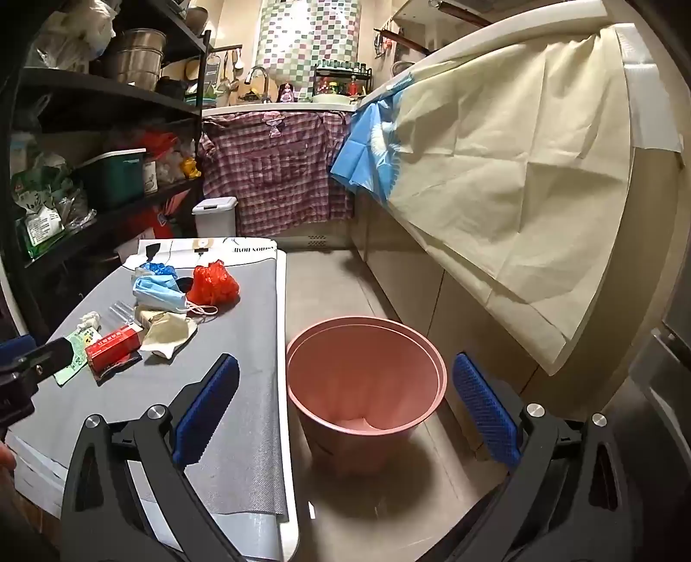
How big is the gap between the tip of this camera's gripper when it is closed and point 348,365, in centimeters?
40.4

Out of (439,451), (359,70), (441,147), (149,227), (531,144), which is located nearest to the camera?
(531,144)

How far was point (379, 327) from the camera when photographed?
0.484 metres

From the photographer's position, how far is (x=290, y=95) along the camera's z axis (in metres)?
1.469

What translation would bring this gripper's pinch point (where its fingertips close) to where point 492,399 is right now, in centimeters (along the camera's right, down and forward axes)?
(5.0, 0.4, -5.4)

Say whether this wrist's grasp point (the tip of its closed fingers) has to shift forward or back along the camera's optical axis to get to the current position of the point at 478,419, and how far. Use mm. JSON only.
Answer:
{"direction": "back", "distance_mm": 46}

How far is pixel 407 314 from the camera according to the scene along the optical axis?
2.447ft

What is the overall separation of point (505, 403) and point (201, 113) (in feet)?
4.952

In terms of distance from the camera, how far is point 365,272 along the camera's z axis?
1.293m

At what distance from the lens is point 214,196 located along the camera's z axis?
1.215 metres

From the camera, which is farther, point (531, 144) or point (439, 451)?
point (439, 451)

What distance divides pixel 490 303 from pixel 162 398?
0.422m

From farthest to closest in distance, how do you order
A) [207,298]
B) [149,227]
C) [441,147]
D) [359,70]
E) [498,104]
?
[359,70] → [149,227] → [441,147] → [207,298] → [498,104]

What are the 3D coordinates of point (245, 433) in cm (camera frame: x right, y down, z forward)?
(-9.9, 14.7, 21.8)

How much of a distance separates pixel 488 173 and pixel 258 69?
169.9 centimetres

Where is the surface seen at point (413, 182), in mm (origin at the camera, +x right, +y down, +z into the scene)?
(144, -216, 527)

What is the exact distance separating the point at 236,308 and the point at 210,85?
6.009 feet

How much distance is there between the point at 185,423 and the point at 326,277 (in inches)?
46.38

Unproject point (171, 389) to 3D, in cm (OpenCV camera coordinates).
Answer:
(-21.4, 13.0, 25.5)

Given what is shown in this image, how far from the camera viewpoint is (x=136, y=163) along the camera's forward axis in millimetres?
579

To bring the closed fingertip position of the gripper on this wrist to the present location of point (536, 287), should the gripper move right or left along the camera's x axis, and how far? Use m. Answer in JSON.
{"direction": "right", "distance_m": 0.199}

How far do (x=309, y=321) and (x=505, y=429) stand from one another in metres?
0.890

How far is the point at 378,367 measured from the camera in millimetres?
510

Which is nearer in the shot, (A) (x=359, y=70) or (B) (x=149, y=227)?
(B) (x=149, y=227)

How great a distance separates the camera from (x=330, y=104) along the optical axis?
1.123 meters

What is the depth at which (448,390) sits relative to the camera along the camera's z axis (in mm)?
518

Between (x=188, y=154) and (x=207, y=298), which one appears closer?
(x=207, y=298)
